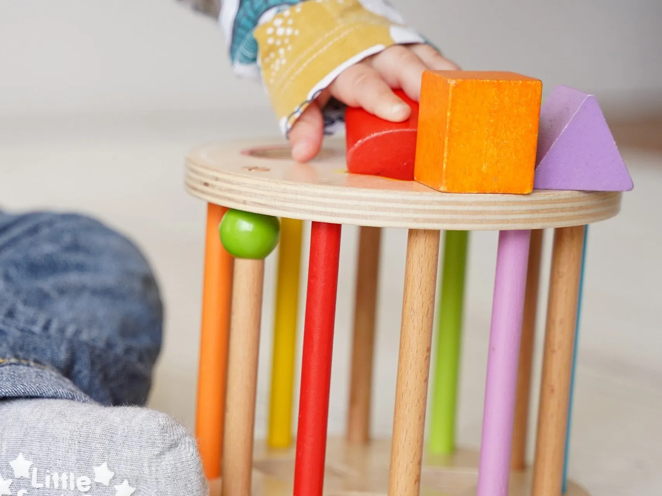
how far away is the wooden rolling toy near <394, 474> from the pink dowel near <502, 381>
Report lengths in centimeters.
Measured point to point, the pink dowel near <502, 381> and the wooden rolling toy near <394, 474> are 5.2cm apart.
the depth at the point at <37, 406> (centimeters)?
Measured from the camera, the point at <37, 406> is 62.2cm away.
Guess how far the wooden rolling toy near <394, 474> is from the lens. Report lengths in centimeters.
The distance between the camera and the wooden rolling toy near <394, 474> comes out to 62.2cm.
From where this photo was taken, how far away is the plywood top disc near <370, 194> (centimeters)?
The z-distance from the camera to the plywood top disc near <370, 194> is 58.9cm.
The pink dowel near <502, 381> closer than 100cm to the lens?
yes
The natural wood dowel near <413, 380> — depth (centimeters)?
The distance from the camera to the natural wood dowel near <413, 380> is 61.0cm.
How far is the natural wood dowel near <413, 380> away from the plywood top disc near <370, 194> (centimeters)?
A string stretched from the natural wood dowel near <413, 380> to the plywood top disc near <370, 194> would measure 7.0cm.
